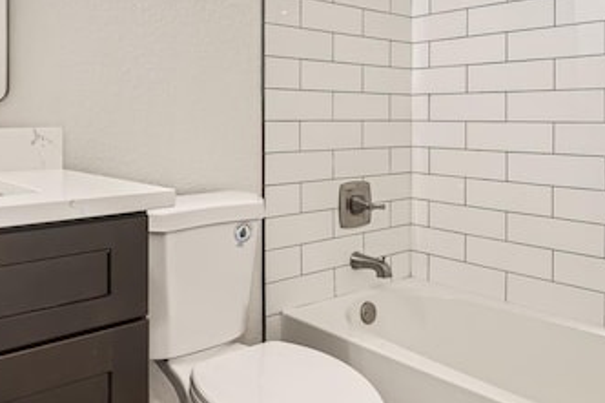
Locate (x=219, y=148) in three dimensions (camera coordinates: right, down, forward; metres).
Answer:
(-0.26, -0.17, 1.87)

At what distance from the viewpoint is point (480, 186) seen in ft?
7.52

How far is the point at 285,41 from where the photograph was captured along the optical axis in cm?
199

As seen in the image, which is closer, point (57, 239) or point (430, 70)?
point (57, 239)

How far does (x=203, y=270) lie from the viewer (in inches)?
58.7

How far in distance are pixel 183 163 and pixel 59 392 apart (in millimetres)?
872

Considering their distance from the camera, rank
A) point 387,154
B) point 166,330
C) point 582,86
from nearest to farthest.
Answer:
point 166,330 → point 582,86 → point 387,154

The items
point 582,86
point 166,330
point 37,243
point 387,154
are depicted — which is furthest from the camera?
point 387,154

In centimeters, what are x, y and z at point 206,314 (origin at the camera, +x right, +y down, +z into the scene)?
(-24, 27, 152)

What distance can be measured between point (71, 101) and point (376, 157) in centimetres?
120

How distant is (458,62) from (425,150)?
0.37 metres

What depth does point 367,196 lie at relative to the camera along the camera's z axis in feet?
7.52

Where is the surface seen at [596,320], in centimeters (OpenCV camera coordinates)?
(93, 37, 205)

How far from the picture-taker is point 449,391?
165cm

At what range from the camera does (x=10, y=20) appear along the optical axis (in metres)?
1.39

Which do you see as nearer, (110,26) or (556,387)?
(110,26)

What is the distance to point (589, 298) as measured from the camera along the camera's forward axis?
206cm

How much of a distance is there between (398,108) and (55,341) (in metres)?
1.71

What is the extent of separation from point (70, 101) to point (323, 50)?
0.93m

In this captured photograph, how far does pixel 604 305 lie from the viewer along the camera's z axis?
6.66 ft

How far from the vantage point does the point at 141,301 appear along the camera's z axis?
1136 mm

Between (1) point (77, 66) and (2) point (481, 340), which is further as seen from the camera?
(2) point (481, 340)

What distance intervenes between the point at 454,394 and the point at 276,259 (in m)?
0.70
